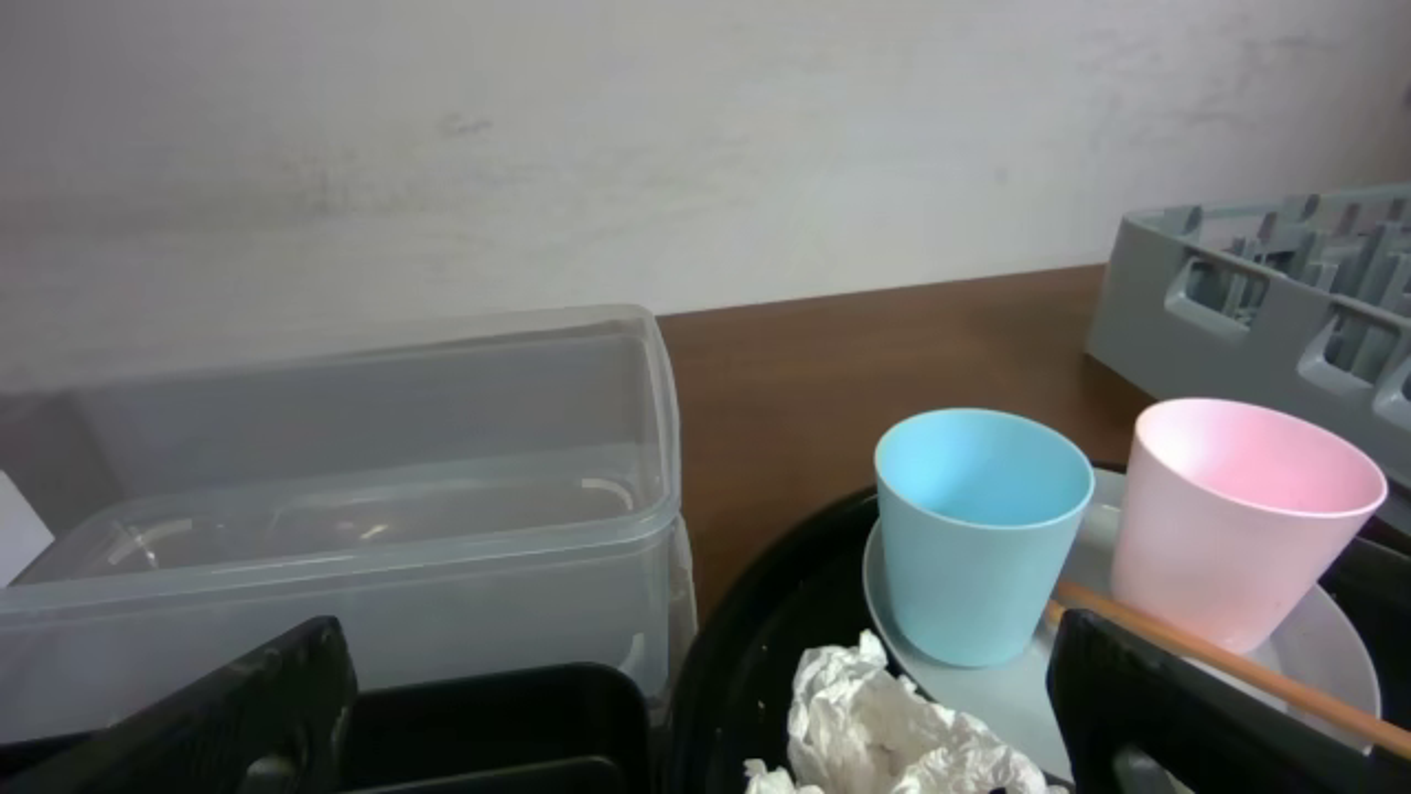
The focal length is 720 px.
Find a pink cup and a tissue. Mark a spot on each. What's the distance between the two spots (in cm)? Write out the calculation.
Pink cup: at (1246, 519), depth ≈ 24.3 cm
Tissue: at (885, 717), depth ≈ 22.7 cm
Offset across the image ≈ 14.2 cm
Depth offset = 24.3 - 22.7 = 1.6 cm
Straight-line distance = √(offset across the image² + depth offset²) = √(14.2² + 1.6²) = 14.3 cm
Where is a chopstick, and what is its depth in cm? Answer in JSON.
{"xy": [1235, 660], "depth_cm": 27.1}
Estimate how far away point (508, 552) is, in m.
0.242
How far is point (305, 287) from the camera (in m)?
0.558
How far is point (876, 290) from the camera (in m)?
0.661
